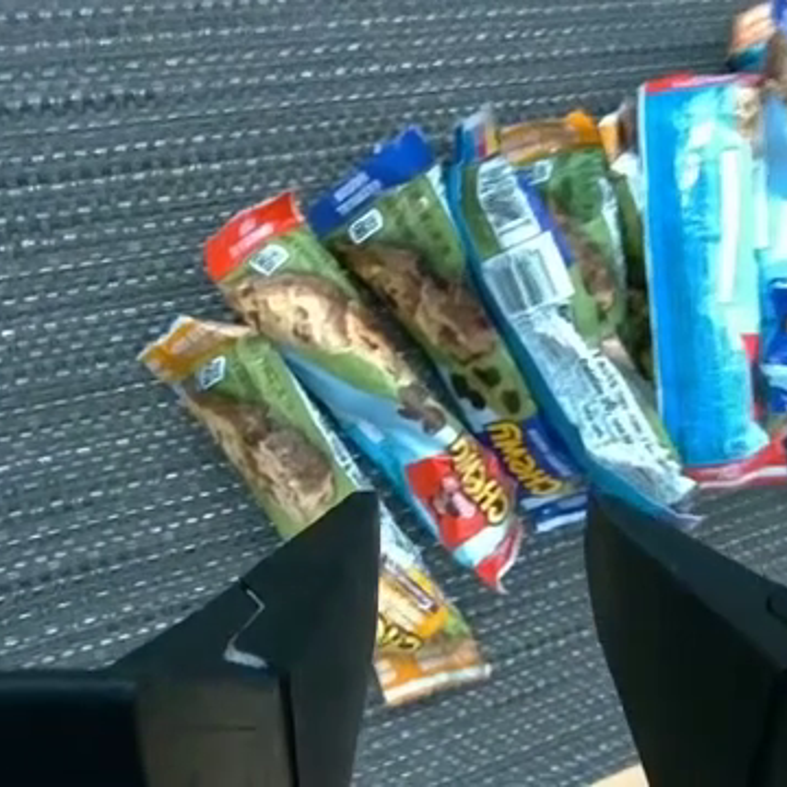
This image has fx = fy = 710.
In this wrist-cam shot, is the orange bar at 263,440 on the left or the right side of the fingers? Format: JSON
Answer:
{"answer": "left"}
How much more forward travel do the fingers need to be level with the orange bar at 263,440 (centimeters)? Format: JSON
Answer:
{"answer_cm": 7.6}
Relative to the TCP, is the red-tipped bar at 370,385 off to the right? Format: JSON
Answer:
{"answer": false}
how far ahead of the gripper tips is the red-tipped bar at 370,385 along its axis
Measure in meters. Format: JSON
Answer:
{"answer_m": 0.089}
